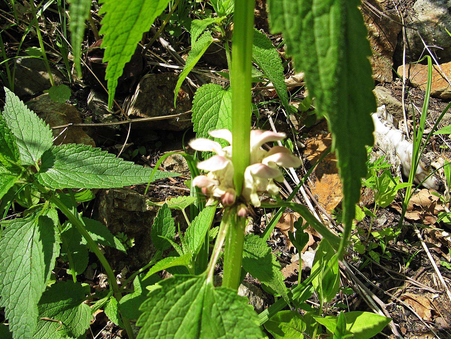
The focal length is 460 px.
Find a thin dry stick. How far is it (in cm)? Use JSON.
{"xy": [125, 122], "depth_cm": 36.4}
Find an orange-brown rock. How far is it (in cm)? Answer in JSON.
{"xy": [324, 167], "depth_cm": 40.0}
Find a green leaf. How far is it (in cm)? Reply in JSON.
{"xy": [90, 169], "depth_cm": 25.5}
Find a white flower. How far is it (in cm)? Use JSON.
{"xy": [252, 172], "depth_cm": 16.6}
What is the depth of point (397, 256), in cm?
35.3
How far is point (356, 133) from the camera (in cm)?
13.7
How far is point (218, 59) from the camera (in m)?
0.450
